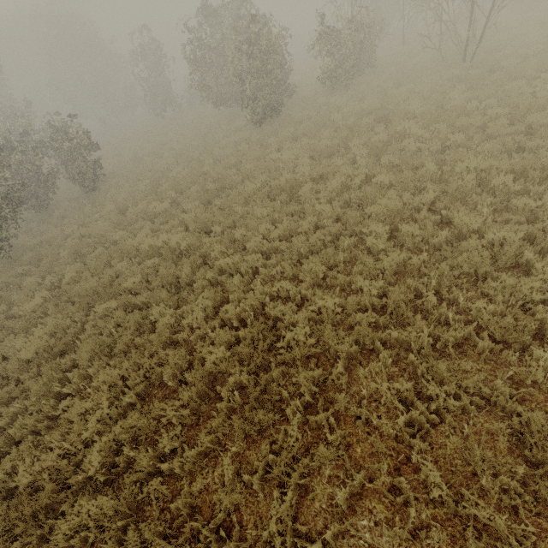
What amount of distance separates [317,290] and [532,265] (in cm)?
383

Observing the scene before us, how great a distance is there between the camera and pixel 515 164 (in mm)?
6562

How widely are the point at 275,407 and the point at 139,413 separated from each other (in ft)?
8.13

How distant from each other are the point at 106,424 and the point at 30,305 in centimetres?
583

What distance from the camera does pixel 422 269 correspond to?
205 inches

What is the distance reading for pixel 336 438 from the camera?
3873 mm

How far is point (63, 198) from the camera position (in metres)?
17.4

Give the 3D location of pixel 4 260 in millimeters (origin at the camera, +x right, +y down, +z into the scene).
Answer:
(-12270, -605, 12484)

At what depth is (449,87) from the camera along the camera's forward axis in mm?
12359

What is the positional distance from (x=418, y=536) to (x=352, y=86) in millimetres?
19160

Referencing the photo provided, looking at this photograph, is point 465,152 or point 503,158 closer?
point 503,158

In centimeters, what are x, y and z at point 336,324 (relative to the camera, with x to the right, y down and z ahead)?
(121, 98, 527)

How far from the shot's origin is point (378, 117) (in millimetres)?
11688

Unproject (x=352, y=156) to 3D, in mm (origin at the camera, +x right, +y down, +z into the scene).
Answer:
(2862, -4300, 10008)

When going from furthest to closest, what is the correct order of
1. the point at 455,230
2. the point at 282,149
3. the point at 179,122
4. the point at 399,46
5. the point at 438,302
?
1. the point at 179,122
2. the point at 399,46
3. the point at 282,149
4. the point at 455,230
5. the point at 438,302

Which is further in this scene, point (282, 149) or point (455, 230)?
point (282, 149)

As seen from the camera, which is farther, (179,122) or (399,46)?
(179,122)

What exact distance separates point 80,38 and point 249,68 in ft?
103

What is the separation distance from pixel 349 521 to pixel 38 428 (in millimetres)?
6092

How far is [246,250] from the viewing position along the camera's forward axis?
7.50 m

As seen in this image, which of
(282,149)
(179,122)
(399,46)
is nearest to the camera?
(282,149)

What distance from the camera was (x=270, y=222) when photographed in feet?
26.8

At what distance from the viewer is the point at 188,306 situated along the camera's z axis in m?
6.57
